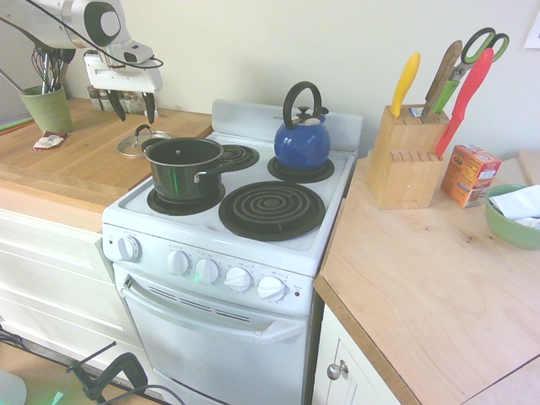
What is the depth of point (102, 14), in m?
0.689
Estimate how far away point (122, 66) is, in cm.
83.0
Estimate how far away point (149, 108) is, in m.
0.906
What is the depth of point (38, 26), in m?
0.681
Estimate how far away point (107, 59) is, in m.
0.804
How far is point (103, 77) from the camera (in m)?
0.869
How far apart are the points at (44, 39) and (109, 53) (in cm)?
13.2
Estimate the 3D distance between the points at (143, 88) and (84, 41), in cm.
17.8
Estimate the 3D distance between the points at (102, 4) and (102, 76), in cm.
21.0
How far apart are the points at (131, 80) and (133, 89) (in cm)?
2.5
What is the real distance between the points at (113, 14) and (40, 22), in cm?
14.1
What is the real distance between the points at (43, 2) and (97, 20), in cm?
11.7
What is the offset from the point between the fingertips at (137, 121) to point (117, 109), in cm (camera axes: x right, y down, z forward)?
-4.8, -2.8, -2.1
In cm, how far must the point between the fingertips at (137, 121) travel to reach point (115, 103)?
7.3
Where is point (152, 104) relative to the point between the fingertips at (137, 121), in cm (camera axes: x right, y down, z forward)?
5.5, -3.7, -4.0
